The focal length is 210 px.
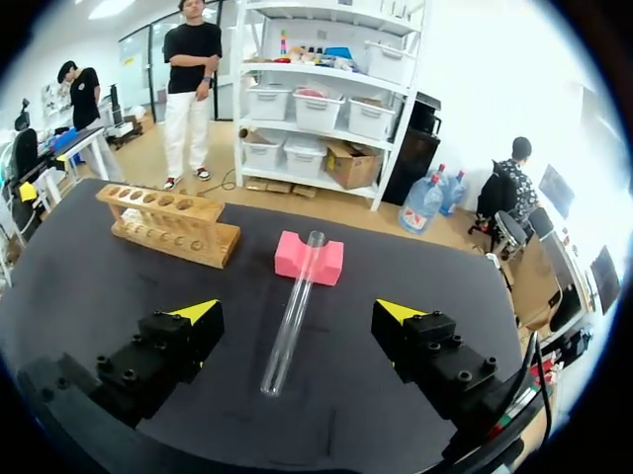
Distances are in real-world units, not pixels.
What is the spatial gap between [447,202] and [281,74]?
1.920 metres

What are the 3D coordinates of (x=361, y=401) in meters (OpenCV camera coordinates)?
(0.060, 0.179, 0.156)

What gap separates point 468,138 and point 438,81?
2.075ft

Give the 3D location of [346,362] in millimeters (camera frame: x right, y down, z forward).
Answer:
(46, 144, 189)

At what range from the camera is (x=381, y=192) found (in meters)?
1.529

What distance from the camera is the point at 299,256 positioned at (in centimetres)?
25.2

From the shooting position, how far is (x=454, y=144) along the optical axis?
149.6 centimetres

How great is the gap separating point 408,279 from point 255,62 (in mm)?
1444

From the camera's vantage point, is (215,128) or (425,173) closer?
(425,173)

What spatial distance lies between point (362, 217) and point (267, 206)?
0.733 metres

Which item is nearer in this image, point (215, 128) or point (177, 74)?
point (177, 74)

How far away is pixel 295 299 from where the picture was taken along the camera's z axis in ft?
0.754

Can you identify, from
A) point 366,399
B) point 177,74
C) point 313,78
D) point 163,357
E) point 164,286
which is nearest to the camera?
point 163,357

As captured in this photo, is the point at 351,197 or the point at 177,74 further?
the point at 351,197

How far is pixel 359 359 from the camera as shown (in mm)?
192

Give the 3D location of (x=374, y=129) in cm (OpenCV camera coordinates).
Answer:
(45.8, -65.0, 119.0)

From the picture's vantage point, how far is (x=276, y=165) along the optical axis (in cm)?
157.4

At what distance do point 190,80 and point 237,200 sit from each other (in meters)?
1.045

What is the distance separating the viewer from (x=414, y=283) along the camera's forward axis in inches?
10.79

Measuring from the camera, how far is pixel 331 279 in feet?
0.818

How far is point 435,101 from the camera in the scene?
1.214 m

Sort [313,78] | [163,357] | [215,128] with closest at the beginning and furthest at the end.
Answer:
1. [163,357]
2. [313,78]
3. [215,128]

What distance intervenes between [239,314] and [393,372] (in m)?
0.189
